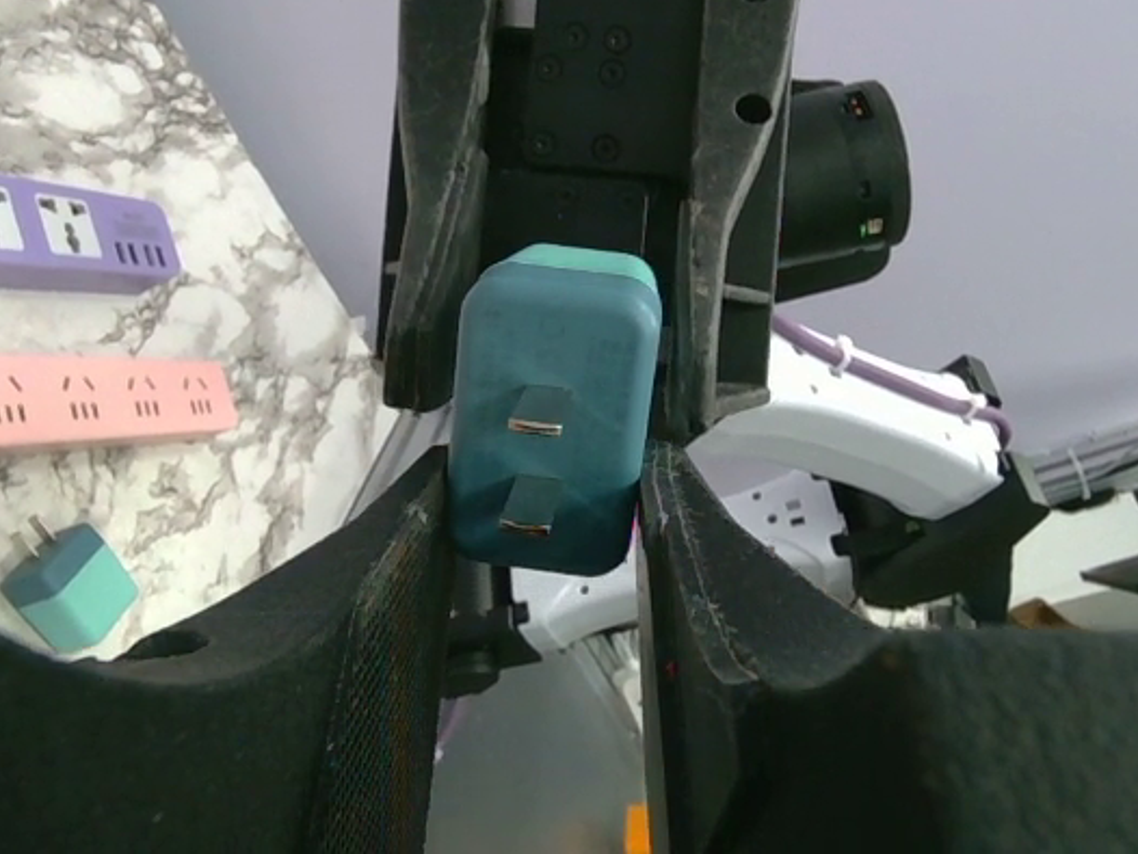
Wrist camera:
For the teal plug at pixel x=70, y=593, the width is 5 centimetres.
